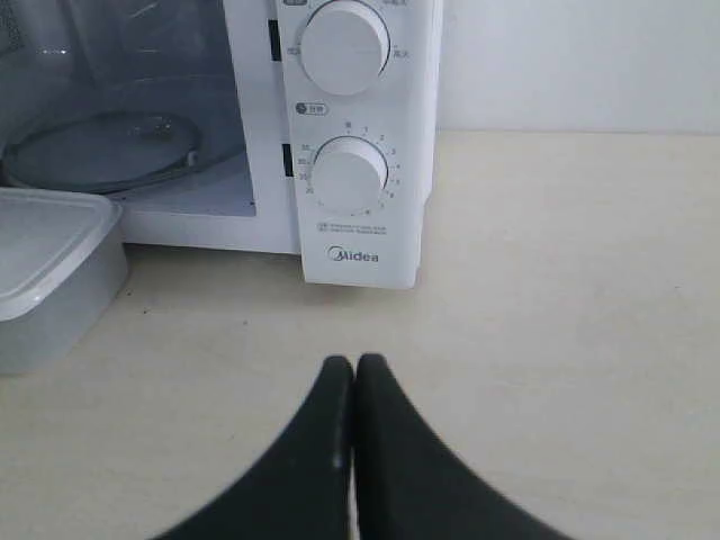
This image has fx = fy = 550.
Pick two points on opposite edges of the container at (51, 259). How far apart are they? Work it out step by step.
True size ≈ 11.5 cm
Edge pixels: (64, 192), (64, 351)
Size in the image = 351 - 192 = 159 px
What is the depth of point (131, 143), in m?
0.512
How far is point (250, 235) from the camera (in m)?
0.419
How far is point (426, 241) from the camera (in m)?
0.460
